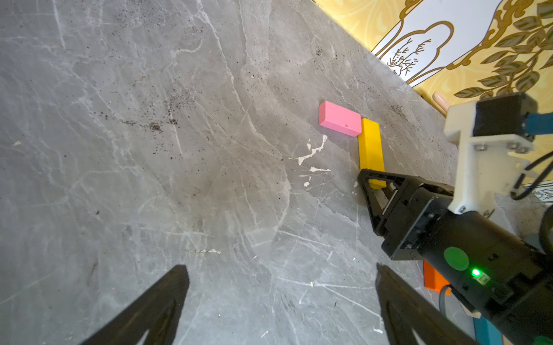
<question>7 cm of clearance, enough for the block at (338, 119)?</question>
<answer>Yes</answer>
